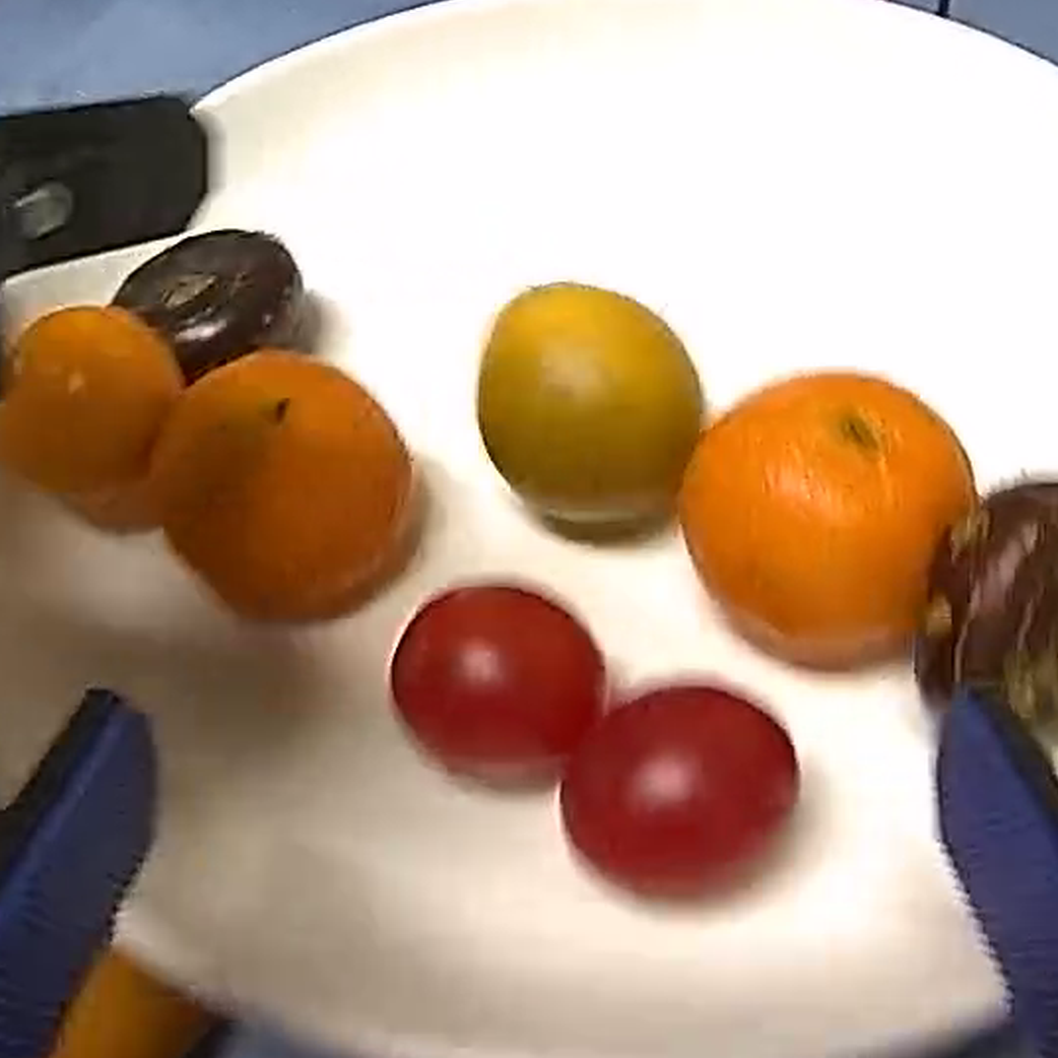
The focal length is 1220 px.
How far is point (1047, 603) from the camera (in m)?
0.15
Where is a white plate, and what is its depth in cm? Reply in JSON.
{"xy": [741, 109], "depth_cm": 28.0}
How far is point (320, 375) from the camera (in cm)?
19.9
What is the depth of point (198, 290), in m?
0.23
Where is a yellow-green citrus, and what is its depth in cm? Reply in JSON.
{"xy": [588, 404], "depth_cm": 19.7}
